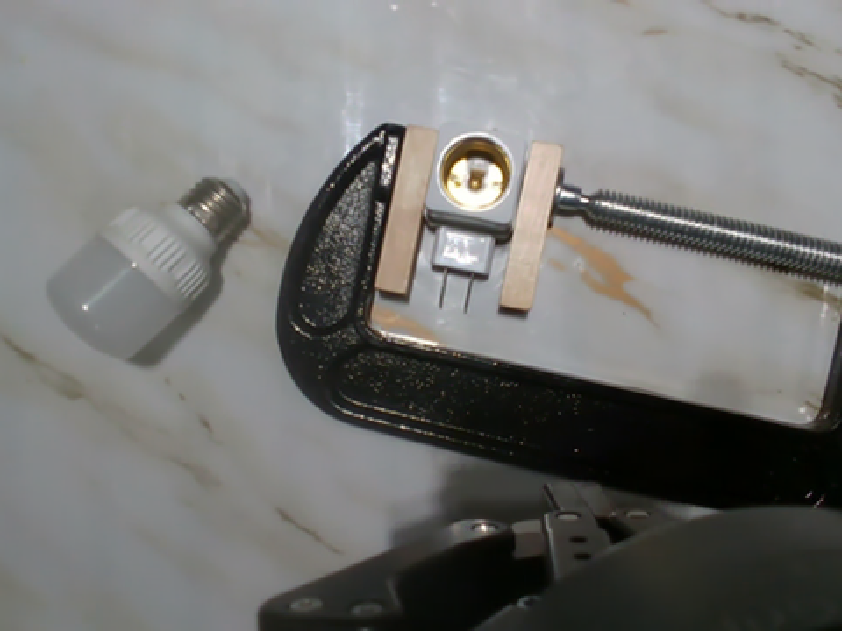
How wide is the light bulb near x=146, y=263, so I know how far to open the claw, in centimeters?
4.8 centimeters
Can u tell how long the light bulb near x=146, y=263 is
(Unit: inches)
3.6 inches
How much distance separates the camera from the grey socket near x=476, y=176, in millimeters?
352 millimeters
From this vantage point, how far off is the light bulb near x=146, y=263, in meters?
0.331 meters
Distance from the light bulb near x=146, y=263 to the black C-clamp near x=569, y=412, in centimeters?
19.6 centimeters
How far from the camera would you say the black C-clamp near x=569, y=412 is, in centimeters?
36.3 centimeters
